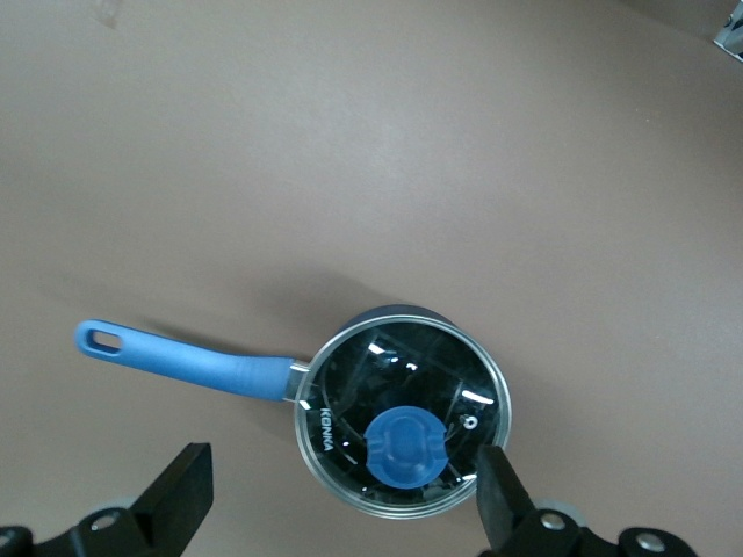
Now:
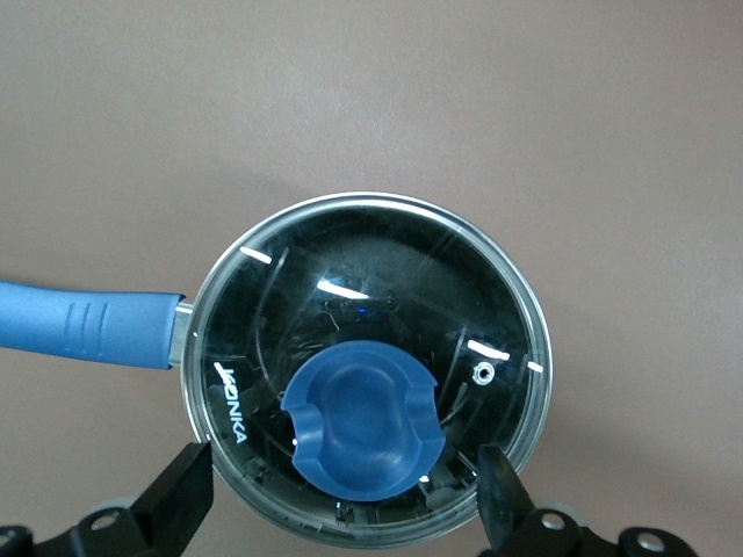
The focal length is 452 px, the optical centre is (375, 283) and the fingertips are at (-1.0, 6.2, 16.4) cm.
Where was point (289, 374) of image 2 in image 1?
[358, 413]
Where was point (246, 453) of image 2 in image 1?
[328, 457]
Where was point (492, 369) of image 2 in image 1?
[476, 420]
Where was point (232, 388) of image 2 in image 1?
[328, 419]
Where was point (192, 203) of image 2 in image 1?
[288, 286]
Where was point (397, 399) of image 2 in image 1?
[424, 436]
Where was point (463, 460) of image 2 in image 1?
[452, 470]
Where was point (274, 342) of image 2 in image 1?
[350, 393]
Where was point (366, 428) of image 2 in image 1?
[406, 450]
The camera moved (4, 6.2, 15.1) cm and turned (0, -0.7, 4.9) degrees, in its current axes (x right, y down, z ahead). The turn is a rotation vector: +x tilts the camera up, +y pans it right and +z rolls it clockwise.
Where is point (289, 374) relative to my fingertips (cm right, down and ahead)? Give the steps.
In image 1: (358, 413)
Lens distortion: small
Corrected for the turn = (358, 413) rotated by (0, 0.7, -4.9) degrees = (375, 414)
Disparity in x = 375 - 289 = 86 px
Pixels from centre = 375 - 375 = 0 px
Depth = (focal length · move right - pixels from centre · move ahead) / disparity = (452 · 4 - 0 · 15.1) / 86 = (1808 - 0) / 86 = 1808 / 86 = 21.0 cm
Right of the camera = (x - centre x) · depth / focal length = (289 - 375) · 21.0 / 452 = -4.0 cm
Down from the camera = (y - centre y) · depth / focal length = (374 - 283) · 21.0 / 452 = 4.2 cm
From the fingertips = (right, down, depth) - fingertips = (-4.0, 4.2, 21.0) - (-1.0, 6.2, 16.4) = (-3.0, -2.0, 4.6) cm
Would the fingertips close on that exact spot? no
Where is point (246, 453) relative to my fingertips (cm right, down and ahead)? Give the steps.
In image 1: (328, 457)
Lens distortion: small
Corrected for the turn = (328, 457) rotated by (0, 0.7, -4.9) degrees = (349, 460)
Disparity in x = 349 - 246 = 103 px
Pixels from centre = 349 - 375 = -26 px
Depth = (focal length · move right - pixels from centre · move ahead) / disparity = (452 · 4 - (-26) · 15.1) / 103 = (1808 - (-392.6)) / 103 = 2200.6 / 103 = 21.4 cm
Right of the camera = (x - centre x) · depth / focal length = (246 - 375) · 21.4 / 452 = -6.1 cm
Down from the camera = (y - centre y) · depth / focal length = (453 - 283) · 21.4 / 452 = 8.0 cm
From the fingertips = (right, down, depth) - fingertips = (-6.1, 8.0, 21.4) - (-1.0, 6.2, 16.4) = (-5.1, 1.8, 5.0) cm
Would the fingertips close on that exact spot? no
